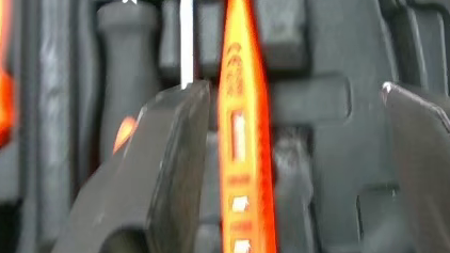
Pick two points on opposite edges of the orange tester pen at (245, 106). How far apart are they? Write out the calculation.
True size ≈ 1.9 cm
Edges: (218, 108), (270, 105)
Size in pixels = √((270 - 218)² + (108 - 105)²) = 52 px
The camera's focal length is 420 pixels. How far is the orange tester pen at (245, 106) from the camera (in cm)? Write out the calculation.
Distance = focal length · true size / size in pixels = 420 · 1.9 / 52 = 15.3 cm
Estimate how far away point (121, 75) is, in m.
0.157
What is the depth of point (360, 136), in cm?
16.6
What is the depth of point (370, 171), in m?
0.163
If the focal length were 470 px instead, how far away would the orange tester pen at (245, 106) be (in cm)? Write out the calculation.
Distance = focal length · true size / size in pixels = 470 · 1.9 / 52 = 17.2 cm
